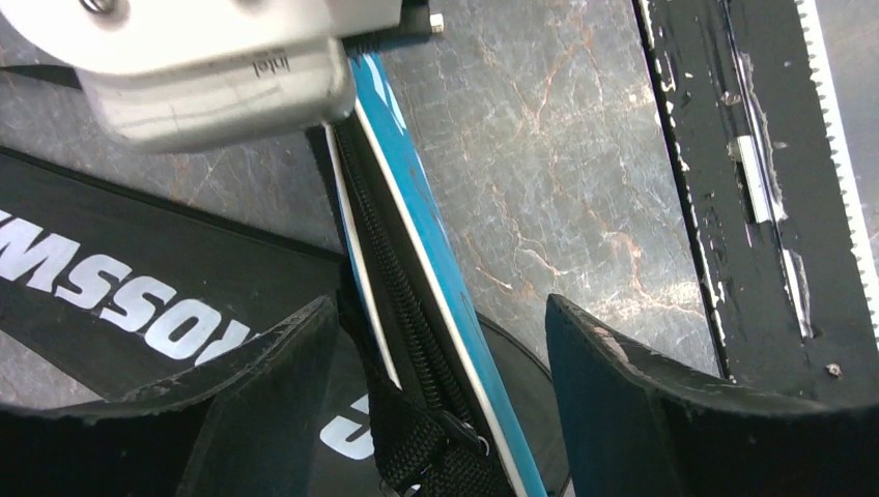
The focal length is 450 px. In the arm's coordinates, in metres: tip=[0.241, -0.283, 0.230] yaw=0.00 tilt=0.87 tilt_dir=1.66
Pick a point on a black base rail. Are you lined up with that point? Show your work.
Black base rail: at (820, 223)
Where the gripper would land, going straight down: (469, 269)
Error right in the image ≈ 0.277 m
Error up in the image ≈ 0.036 m
Image right, in the arm's axes = (cos(yaw), sin(yaw)) = (cos(0.00), sin(0.00)) = (1.000, 0.000)
Image up, in the arm's axes = (-sin(yaw), cos(yaw)) = (0.000, 1.000)
Move = error right × image right + error up × image up = 0.277 × (1.000, 0.000) + 0.036 × (0.000, 1.000) = (0.277, 0.036) m
Goal = tip + move = (0.241, -0.283) + (0.277, 0.036) = (0.518, -0.247) m
Length of the move = √(0.277² + 0.036²) = 0.279 m
Lined up (within 0.02 m)? 0.279 ≥ 0.02, so no
